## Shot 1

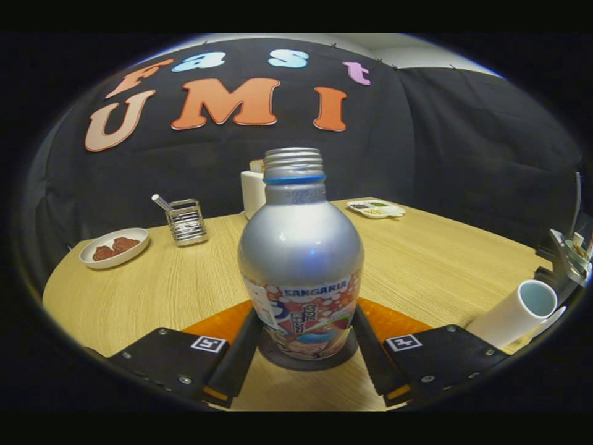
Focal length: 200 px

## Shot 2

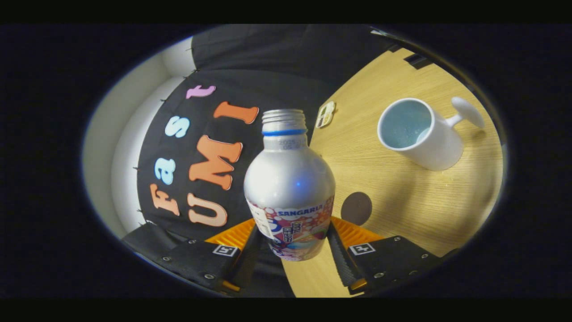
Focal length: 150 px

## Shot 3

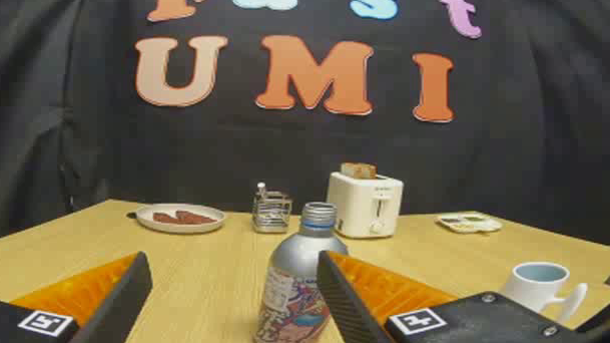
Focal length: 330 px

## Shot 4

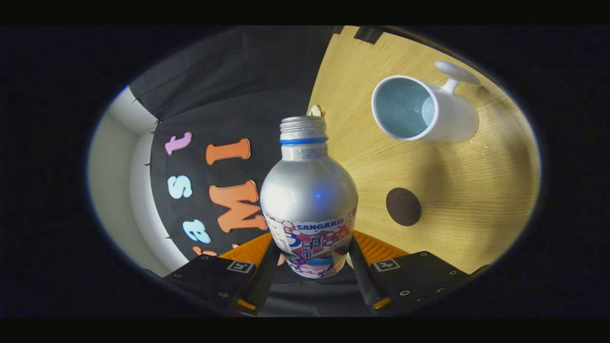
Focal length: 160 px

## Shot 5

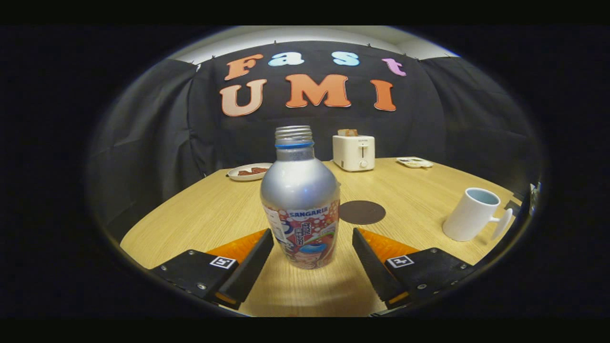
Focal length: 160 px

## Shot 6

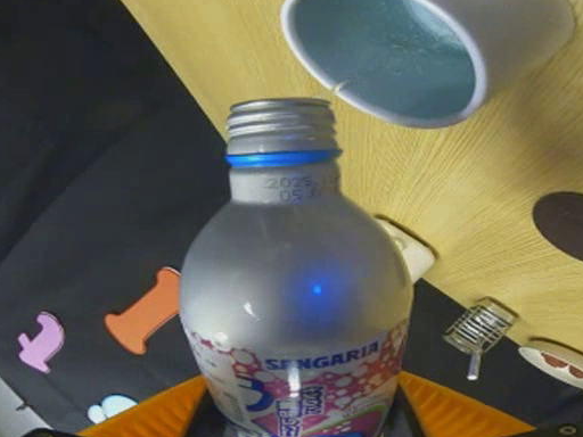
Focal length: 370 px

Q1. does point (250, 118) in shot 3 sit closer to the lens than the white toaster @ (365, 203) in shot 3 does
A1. no

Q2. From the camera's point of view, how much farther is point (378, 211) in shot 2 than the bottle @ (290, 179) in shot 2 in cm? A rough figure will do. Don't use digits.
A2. nine centimetres

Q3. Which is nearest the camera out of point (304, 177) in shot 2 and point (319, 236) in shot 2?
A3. point (304, 177) in shot 2

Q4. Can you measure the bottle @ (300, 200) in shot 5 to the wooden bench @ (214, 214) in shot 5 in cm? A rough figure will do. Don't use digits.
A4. twenty-six centimetres

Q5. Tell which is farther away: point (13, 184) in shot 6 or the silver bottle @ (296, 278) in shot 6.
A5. point (13, 184) in shot 6

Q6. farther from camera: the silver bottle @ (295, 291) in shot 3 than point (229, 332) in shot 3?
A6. no

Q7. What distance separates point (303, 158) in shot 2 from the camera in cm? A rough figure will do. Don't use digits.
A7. nine centimetres

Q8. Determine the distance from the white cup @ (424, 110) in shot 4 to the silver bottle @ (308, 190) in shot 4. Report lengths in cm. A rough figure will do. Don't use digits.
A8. fifteen centimetres

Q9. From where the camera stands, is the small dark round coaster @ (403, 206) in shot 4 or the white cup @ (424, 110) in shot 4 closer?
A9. the white cup

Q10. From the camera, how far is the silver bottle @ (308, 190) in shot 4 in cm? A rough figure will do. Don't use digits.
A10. eight centimetres

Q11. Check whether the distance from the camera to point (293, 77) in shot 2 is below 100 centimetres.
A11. yes

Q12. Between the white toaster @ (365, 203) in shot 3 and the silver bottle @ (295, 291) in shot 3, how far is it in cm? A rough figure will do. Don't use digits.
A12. forty-two centimetres

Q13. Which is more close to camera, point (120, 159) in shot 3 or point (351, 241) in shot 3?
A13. point (351, 241) in shot 3

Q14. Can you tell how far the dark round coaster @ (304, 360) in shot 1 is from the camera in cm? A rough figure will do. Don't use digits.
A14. eleven centimetres

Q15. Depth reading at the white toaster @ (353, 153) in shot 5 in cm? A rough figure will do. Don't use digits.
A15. forty-seven centimetres

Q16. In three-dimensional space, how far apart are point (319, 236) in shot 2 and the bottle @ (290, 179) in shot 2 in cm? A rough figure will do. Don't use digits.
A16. seven centimetres

